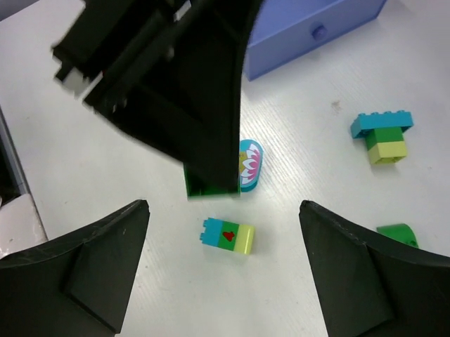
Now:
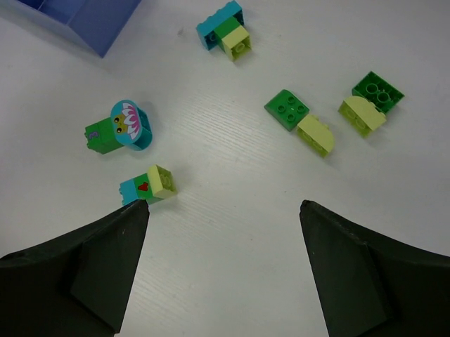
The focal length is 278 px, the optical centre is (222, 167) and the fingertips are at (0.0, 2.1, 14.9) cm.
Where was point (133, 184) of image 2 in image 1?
[220, 226]
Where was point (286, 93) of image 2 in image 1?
[408, 231]
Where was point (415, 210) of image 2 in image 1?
out of view
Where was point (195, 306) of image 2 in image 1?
out of view
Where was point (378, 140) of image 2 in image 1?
out of view
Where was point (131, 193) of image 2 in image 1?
[214, 233]
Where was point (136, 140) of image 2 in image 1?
[244, 187]
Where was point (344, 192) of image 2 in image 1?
out of view
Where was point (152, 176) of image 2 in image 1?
[242, 231]
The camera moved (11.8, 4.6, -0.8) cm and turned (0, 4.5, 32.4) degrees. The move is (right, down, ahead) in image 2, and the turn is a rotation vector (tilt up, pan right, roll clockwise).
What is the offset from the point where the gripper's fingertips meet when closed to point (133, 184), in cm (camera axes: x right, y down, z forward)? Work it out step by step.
In image 1: (220, 226)
Lens distortion: small
Corrected for the turn = (220, 226) rotated by (0, -4.5, -32.4) degrees = (231, 224)
Disparity in x = 231 - 133 = 98 px
Pixels from centre = 231 - 222 = 9 px
Depth = (focal length * move right - pixels from centre * move ahead) / disparity = (278 * 11.8 - 9 * (-0.8)) / 98 = (3280.4 - (-7.2)) / 98 = 3287.6 / 98 = 33.5 cm
Right of the camera = (x - centre x) * depth / focal length = (133 - 222) * 33.5 / 278 = -10.7 cm
Down from the camera = (y - centre y) * depth / focal length = (184 - 167) * 33.5 / 278 = 2.0 cm
From the fingertips = (right, down, depth) - fingertips = (-10.7, 2.0, 33.5) - (0.0, 2.1, 14.9) = (-10.7, -0.1, 18.6) cm
Between the fingers? no
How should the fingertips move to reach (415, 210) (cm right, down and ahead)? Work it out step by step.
In image 1: out of view, so can't triangulate
Depth ≈ 30.0 cm
Right of the camera ≈ 21.1 cm
Down from the camera ≈ 4.7 cm
From the fingertips = (right, down, depth) - fingertips = (21.1, 4.7, 30.0) - (0.0, 2.1, 14.9) = (21.1, 2.6, 15.1) cm
Between the fingers? no
